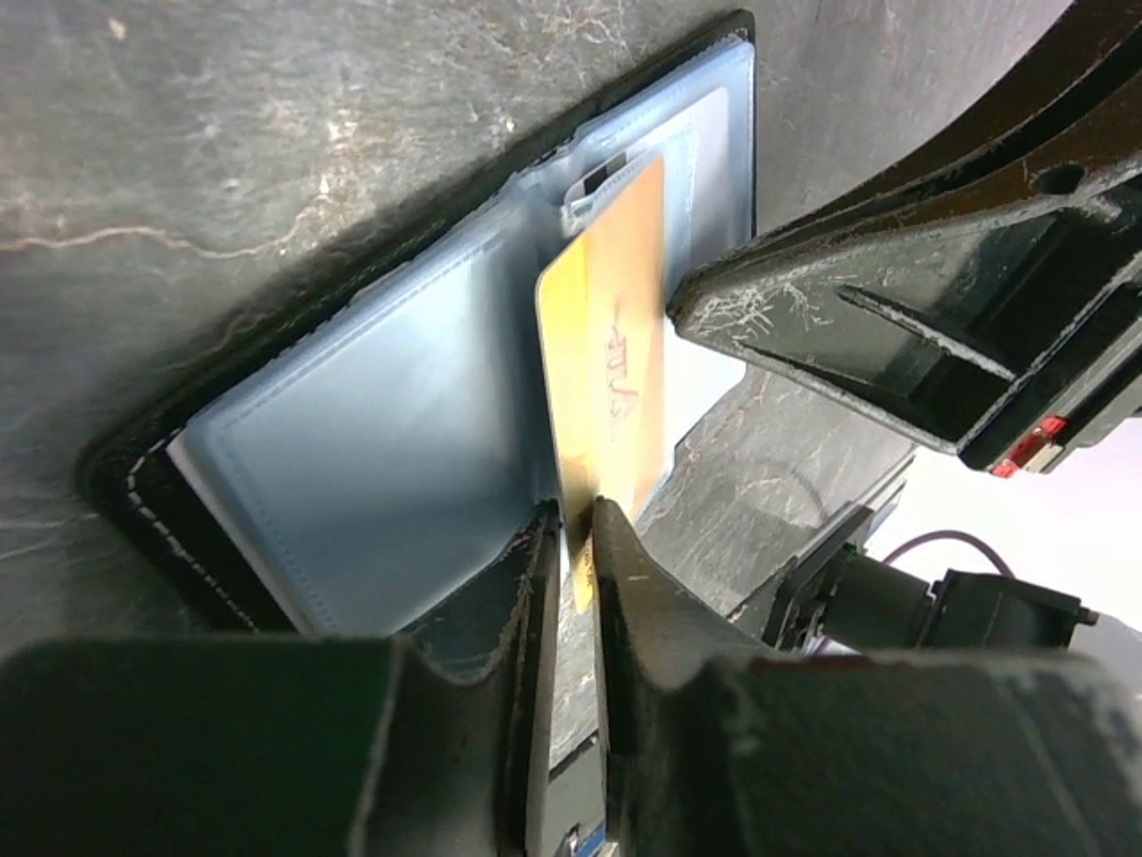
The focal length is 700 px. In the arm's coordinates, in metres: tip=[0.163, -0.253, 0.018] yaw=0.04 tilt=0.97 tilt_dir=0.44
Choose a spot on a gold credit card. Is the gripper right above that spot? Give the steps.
Gold credit card: pixel (616, 366)
Spot straight below the gripper: (524, 501)
Offset right in the picture ≈ 0.014 m
Offset up in the picture ≈ 0.031 m
Picture right, in the arm's axes = (cos(yaw), sin(yaw)) = (cos(0.04), sin(0.04)) = (0.999, 0.040)
Picture up, in the arm's axes = (-sin(yaw), cos(yaw)) = (-0.040, 0.999)
Move = offset right · picture right + offset up · picture up = 0.014 · (0.999, 0.040) + 0.031 · (-0.040, 0.999) = (0.013, 0.032) m
Target = tip + move = (0.163, -0.253) + (0.013, 0.032) = (0.176, -0.221) m
Length of the move = √(0.013² + 0.032²) = 0.035 m
Lined up (within 0.02 m)? 0.035 ≥ 0.02, so no
